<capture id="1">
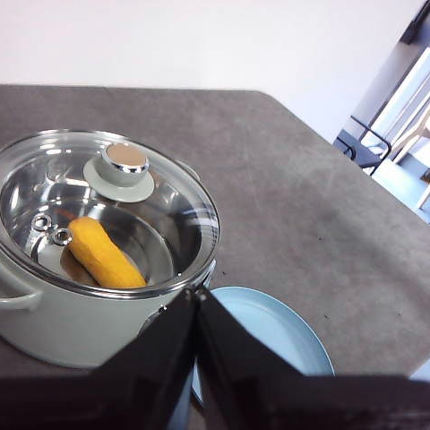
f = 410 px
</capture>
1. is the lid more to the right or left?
left
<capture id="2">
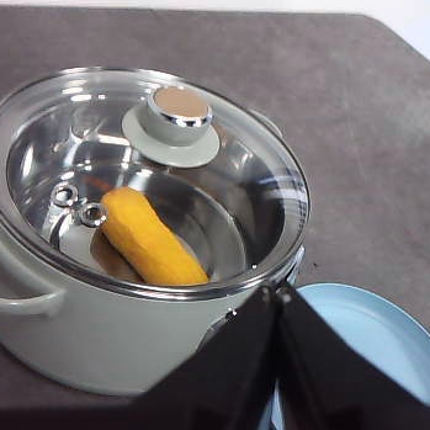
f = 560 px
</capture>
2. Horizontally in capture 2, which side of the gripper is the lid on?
left
